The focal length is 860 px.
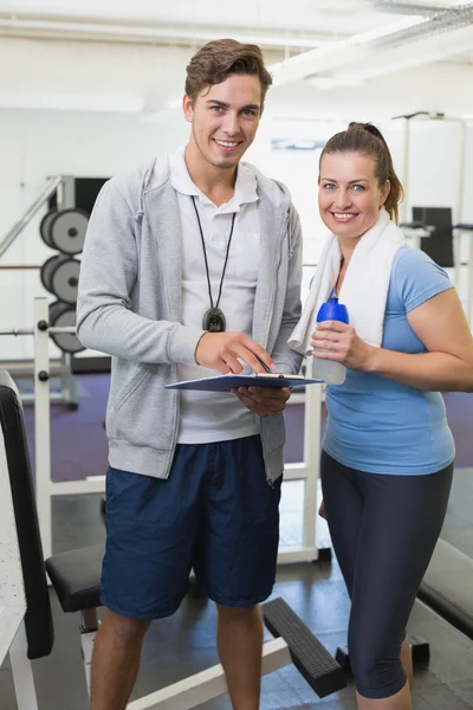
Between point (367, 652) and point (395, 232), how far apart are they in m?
0.83

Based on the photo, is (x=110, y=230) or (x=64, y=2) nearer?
(x=110, y=230)

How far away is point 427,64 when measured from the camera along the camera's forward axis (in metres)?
7.85

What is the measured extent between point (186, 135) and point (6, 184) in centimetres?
175

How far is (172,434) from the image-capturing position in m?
1.77

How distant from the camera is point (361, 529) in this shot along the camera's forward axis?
174 centimetres

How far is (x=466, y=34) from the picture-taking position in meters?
6.39

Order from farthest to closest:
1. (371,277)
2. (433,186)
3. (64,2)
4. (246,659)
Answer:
(433,186) > (64,2) > (246,659) > (371,277)

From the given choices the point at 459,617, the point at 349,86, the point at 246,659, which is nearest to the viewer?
the point at 246,659

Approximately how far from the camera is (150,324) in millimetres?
1675

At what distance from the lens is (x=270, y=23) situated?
6949 millimetres

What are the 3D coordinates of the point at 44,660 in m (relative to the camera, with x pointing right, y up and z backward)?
(-0.59, -0.95, -2.67)

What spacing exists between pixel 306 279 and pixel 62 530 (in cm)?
157

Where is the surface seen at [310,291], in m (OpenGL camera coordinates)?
(0.16, 0.13, -1.84)

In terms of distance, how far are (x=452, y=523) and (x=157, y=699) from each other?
6.67 ft

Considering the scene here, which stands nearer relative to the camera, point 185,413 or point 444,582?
point 185,413

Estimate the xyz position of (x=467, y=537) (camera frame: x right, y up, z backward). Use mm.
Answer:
(989, -781, -3689)

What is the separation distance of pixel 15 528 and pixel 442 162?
8.55 m

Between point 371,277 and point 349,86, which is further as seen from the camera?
point 349,86

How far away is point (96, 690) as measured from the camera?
1.87 meters

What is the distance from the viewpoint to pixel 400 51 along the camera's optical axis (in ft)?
22.4

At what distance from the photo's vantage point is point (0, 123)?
7578 mm

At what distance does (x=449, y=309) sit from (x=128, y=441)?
0.71 meters
